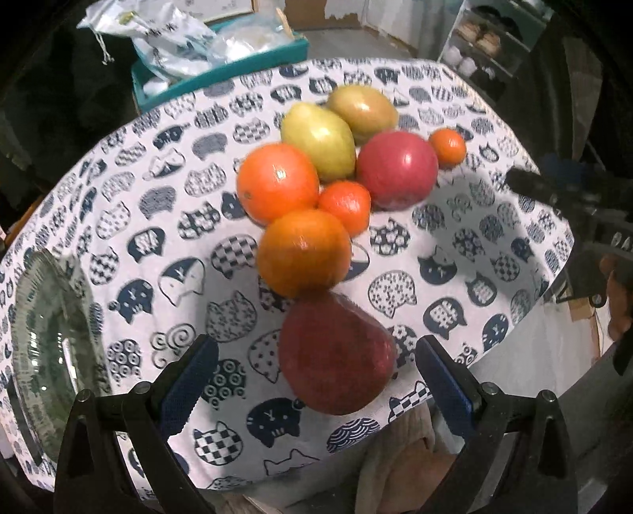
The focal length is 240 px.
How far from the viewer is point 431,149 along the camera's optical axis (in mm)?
175

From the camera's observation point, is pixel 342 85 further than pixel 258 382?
Yes

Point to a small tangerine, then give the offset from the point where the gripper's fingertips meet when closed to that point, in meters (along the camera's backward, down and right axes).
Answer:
(345,202), offset (-0.046, -0.083, 0.023)

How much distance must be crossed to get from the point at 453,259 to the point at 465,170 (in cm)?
13.7

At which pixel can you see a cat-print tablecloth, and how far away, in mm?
(435, 277), 195 mm

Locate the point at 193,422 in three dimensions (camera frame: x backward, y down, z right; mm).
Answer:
(-140, 118, -92)

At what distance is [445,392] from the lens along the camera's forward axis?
0.07 meters

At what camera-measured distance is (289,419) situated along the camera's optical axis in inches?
5.76

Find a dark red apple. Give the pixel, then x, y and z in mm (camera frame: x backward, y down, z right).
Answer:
(336,356), at (-109, 42, 10)

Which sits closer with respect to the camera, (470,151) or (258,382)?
(258,382)

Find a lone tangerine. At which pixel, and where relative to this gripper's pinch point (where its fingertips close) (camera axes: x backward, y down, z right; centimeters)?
[447, 146], offset (-8.5, -16.9, 14.7)

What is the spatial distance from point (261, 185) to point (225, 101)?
0.18 m

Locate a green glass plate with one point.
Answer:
[43, 344]

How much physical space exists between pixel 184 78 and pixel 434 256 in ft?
1.72

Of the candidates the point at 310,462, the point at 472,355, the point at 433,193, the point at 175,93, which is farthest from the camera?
the point at 175,93

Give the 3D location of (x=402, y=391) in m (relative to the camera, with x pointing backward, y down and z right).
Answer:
(-0.149, 0.088, 0.062)

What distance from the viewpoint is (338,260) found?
15.2 cm

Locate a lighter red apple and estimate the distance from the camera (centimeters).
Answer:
(396,170), 17.2 centimeters

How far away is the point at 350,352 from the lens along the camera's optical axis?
10.9 cm

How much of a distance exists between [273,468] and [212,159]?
28.5 centimetres

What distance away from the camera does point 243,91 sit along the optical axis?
0.779 ft

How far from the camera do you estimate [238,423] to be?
144mm

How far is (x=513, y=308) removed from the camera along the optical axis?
0.17m
